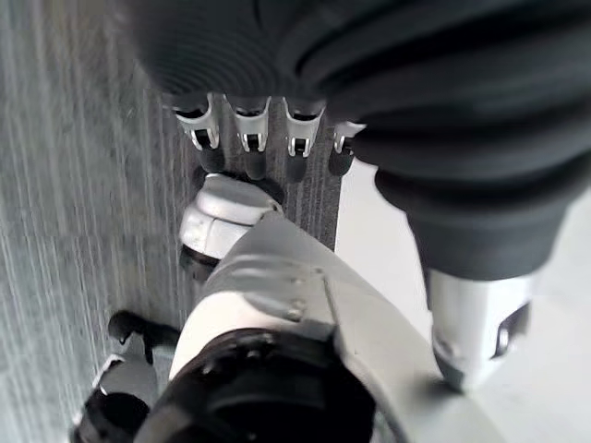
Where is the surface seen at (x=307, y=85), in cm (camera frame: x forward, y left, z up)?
(7.0, -0.1, 3.7)

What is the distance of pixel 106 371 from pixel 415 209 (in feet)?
2.116

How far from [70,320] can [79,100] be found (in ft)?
1.479

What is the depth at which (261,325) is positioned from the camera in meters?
0.104

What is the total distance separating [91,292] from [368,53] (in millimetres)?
745

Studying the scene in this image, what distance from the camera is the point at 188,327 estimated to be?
0.425 ft

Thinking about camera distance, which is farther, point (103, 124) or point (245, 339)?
point (103, 124)

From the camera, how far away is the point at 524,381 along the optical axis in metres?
0.308

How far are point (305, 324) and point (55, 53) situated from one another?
2.229 feet

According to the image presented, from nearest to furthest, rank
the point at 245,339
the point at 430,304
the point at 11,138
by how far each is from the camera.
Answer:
1. the point at 430,304
2. the point at 245,339
3. the point at 11,138

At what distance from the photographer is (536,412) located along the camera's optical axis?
29.6 cm

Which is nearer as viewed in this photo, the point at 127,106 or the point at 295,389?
the point at 295,389

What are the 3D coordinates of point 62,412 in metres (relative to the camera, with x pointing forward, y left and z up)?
(0.678, 0.564, -0.407)

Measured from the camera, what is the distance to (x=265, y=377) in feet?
0.283

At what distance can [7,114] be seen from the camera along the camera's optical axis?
50.3 centimetres

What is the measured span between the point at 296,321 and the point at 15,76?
0.700 m

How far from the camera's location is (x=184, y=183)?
1.975 ft

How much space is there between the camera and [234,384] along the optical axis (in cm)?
8.5

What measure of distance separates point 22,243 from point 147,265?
0.227 m

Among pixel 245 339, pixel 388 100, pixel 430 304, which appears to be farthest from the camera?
pixel 245 339

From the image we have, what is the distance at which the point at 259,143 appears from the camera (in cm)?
19.7

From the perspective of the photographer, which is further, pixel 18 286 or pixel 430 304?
pixel 18 286

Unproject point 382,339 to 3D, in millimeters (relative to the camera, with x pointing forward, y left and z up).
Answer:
(100, -28, -34)
